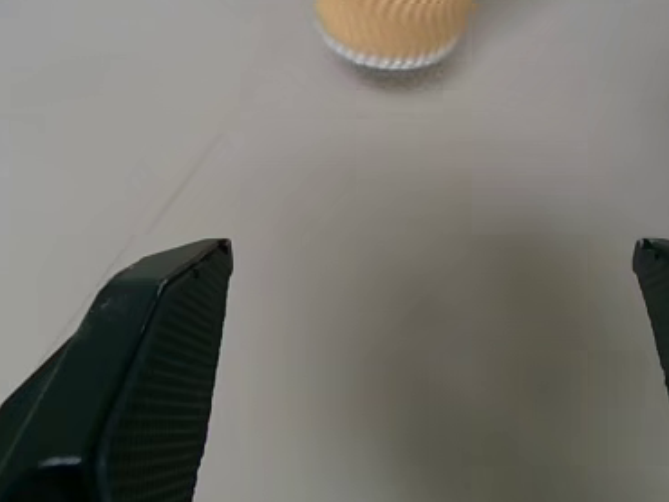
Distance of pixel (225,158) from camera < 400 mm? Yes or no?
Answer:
yes
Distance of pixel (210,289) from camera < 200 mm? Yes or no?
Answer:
yes
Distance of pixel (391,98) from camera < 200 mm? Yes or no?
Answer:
no
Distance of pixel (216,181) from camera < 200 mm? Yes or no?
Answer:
no
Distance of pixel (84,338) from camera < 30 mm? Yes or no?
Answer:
no
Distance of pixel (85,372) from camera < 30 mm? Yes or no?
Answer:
no
